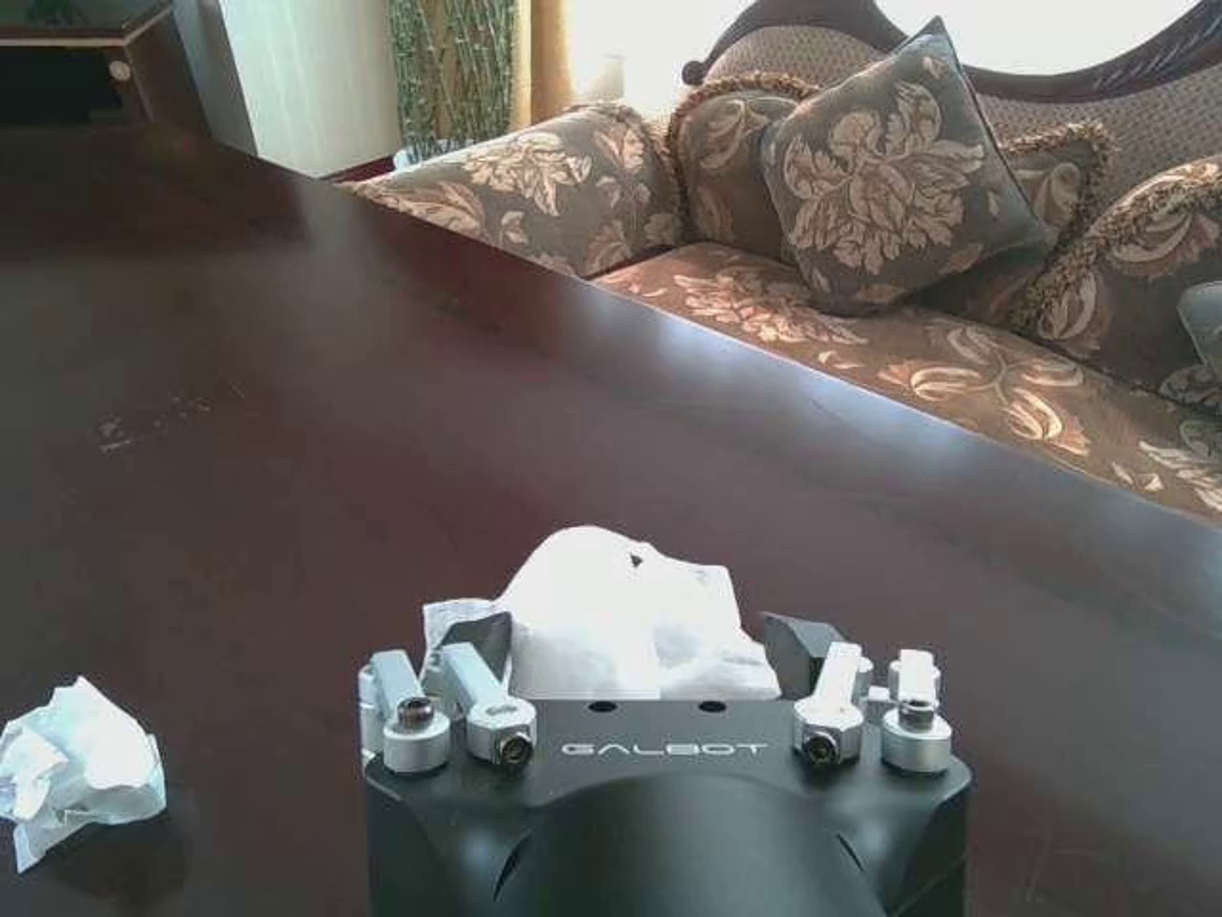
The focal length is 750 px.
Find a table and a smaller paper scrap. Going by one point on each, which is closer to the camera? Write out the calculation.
Table: at (287, 381), depth ≈ 34.7 cm
Smaller paper scrap: at (73, 761), depth ≈ 17.2 cm
Comparison: 17.2 < 34.7
Answer: smaller paper scrap
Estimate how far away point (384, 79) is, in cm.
257.0
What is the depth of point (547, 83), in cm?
241.3
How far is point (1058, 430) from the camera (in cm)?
95.7
